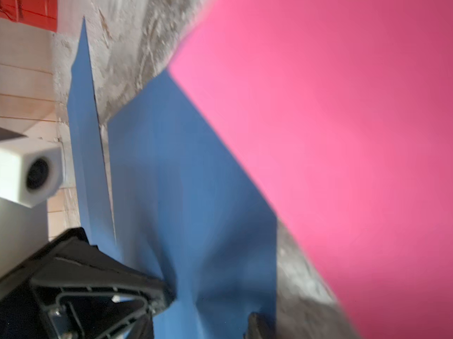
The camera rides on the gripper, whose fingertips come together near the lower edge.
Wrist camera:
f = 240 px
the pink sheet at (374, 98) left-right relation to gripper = right
